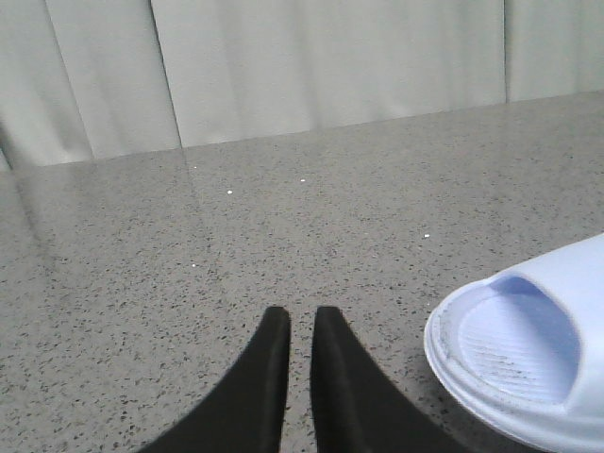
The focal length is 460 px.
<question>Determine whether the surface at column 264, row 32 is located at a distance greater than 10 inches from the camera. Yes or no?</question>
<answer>yes</answer>
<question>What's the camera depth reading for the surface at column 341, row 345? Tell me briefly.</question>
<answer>3.6 inches from the camera.</answer>
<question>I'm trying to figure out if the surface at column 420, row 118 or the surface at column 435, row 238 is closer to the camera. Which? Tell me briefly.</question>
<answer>The surface at column 435, row 238, I think.</answer>
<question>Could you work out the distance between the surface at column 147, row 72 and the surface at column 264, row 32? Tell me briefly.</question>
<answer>My estimate is 6.1 inches.</answer>
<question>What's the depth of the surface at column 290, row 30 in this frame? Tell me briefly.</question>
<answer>Approximately 23.0 inches.</answer>
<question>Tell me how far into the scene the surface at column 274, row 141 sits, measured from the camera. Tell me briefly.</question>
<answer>The depth is 23.6 inches.</answer>
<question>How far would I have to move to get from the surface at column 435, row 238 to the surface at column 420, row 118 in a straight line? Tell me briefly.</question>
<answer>Roughly 12.6 inches.</answer>
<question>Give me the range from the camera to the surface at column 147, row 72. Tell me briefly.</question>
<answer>Roughly 23.1 inches from the viewpoint.</answer>
